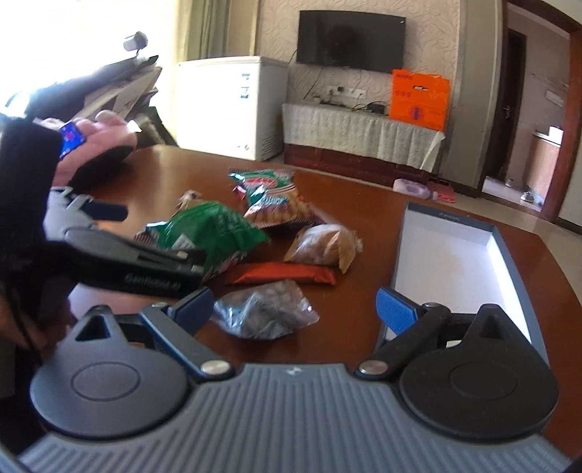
quick q: the spot at pixel (463, 275) farther from cam than the spot at pixel (93, 162)? True or false? false
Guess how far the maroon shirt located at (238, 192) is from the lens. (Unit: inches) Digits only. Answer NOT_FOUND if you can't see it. NOT_FOUND
Point to a green bag, then give the depth in inches. Answer NOT_FOUND if you can't see it. (215, 229), 10.2 inches
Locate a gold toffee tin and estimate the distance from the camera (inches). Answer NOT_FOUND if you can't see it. NOT_FOUND
Do you have the box in sight? True or false? true
Give the depth of the spot at pixel (476, 63) relative to the camera. (Unit: inches) Digits only. 58.4
